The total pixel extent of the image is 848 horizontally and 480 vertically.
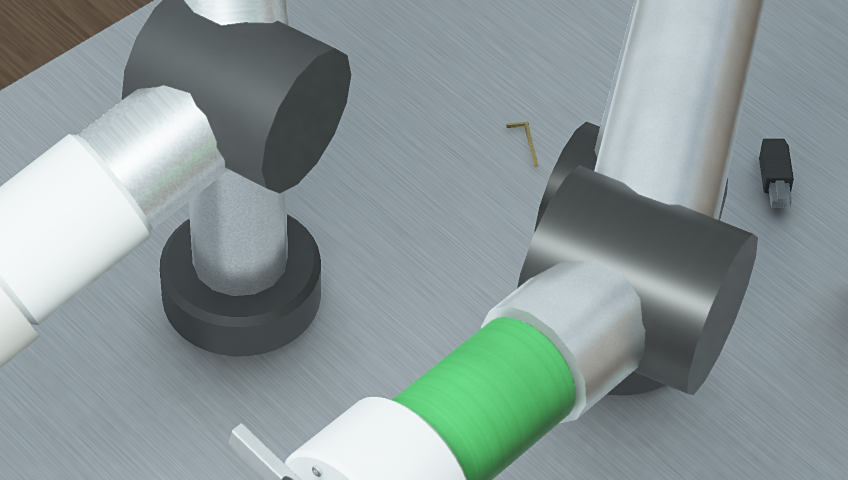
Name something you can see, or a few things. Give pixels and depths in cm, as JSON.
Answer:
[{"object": "plug", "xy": [776, 171], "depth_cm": 149.4}]

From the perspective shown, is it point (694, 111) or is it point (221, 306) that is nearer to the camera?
point (694, 111)

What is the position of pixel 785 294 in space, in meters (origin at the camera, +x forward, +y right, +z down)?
(1.450, 0.214, 0.032)

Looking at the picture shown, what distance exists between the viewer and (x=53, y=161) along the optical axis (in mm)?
1073

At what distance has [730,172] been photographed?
1.512 m

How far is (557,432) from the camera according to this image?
138.1 centimetres

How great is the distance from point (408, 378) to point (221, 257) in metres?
0.129

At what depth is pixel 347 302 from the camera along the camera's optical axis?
1.437 m

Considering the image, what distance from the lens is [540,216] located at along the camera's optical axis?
4.365ft

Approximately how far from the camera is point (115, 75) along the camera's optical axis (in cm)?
155.1

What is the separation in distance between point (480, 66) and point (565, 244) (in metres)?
0.535

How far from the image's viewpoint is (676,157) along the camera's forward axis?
3.516ft

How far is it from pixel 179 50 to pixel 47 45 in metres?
1.810

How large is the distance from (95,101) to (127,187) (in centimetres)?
47.6

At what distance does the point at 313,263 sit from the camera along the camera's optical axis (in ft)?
4.626

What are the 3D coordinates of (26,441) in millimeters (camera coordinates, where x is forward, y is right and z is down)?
(1366, -221, 112)

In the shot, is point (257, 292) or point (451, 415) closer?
point (451, 415)

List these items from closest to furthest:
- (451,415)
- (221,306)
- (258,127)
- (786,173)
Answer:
(451,415), (258,127), (221,306), (786,173)
